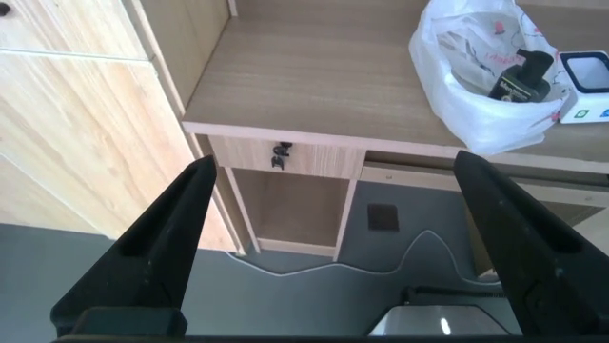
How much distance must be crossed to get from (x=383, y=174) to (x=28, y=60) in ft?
1.959

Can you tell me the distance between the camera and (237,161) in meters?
0.632

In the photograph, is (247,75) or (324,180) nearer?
(247,75)

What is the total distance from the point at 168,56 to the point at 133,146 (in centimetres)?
22.4

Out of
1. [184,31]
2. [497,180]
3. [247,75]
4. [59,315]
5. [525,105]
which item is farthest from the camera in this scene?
[247,75]

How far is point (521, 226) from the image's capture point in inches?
3.53

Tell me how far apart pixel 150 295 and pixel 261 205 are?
95.8 cm

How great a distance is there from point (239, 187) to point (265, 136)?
265 millimetres

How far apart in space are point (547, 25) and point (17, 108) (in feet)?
3.538

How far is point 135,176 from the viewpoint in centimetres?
71.5

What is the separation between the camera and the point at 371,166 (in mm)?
602

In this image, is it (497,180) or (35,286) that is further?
(35,286)

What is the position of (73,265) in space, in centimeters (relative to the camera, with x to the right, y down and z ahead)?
(-80.3, 30.1, 113.7)

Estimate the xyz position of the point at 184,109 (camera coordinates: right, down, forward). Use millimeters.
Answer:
(-198, -119, 541)

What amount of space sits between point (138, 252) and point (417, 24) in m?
0.775

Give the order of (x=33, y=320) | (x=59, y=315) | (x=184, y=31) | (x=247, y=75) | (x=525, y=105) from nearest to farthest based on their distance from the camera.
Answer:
1. (x=59, y=315)
2. (x=525, y=105)
3. (x=184, y=31)
4. (x=247, y=75)
5. (x=33, y=320)

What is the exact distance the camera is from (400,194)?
126.3cm

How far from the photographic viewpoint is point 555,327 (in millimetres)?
78

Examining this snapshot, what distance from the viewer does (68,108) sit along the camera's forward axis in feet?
1.794

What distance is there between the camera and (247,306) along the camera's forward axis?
41.15 inches

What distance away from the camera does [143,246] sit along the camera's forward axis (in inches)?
3.60

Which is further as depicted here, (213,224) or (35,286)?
(35,286)

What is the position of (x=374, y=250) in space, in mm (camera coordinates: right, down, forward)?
(259, 250, 1144)
